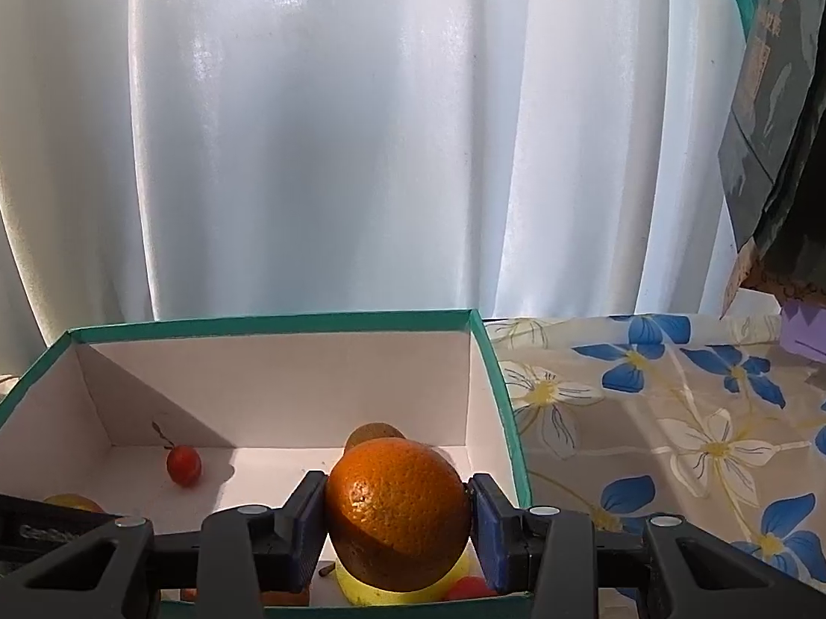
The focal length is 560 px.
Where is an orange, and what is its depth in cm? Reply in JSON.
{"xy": [399, 514], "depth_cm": 11.6}
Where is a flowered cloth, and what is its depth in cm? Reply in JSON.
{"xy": [806, 464], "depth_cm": 32.6}
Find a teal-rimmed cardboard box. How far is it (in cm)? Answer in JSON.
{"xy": [267, 397], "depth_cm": 37.0}
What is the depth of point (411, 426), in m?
0.381
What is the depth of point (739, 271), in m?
0.365
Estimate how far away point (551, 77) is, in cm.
42.9
